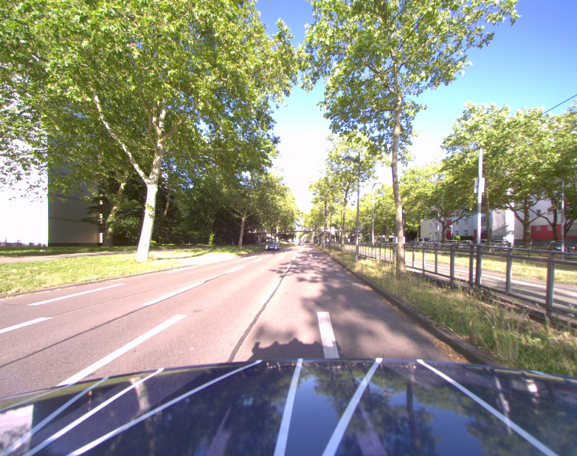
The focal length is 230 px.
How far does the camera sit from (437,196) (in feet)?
99.6

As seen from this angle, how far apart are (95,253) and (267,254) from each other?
14.9 meters

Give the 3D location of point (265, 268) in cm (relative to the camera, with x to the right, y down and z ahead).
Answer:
(-137, 250, 1419)

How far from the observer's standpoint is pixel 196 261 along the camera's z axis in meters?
17.6

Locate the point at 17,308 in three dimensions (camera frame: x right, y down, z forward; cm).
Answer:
(-720, 218, 650)

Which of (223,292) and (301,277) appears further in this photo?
(301,277)

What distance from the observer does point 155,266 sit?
44.7ft

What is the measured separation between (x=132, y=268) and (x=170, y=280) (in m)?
3.29

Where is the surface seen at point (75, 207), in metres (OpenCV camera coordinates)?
(-26.91, -2.44, 31.43)

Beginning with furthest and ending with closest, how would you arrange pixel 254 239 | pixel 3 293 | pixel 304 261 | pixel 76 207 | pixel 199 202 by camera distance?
pixel 254 239, pixel 199 202, pixel 76 207, pixel 304 261, pixel 3 293

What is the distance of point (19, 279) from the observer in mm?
8795

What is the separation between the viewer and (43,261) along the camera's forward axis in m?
12.8

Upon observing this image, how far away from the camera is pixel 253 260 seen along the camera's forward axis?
19.5 m

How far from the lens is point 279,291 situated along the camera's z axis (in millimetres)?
7677

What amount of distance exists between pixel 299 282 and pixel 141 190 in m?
30.1

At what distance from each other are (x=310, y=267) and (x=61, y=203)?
3276 cm

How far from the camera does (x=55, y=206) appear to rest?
28720 millimetres

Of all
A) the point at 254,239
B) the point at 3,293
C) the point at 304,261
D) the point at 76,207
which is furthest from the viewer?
the point at 254,239

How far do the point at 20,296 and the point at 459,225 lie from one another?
7105 centimetres

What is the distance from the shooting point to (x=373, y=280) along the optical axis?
730 centimetres

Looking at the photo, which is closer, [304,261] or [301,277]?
[301,277]

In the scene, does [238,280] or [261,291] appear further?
[238,280]

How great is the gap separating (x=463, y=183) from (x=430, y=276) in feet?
84.3
